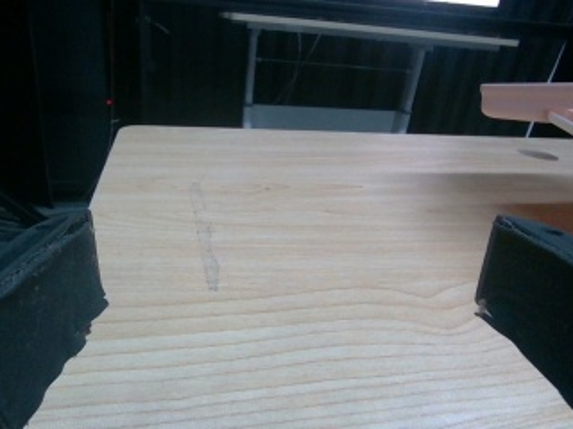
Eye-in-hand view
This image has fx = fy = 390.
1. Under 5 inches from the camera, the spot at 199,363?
nope
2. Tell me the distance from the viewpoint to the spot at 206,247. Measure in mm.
259 millimeters from the camera.
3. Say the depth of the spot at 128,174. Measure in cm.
Its depth is about 34.8 centimeters.
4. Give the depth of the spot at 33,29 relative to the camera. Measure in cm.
It's 112.5 centimeters away.
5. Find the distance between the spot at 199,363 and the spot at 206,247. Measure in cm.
~9.8 centimeters
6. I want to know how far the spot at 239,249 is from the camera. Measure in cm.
Around 26.1 centimeters.
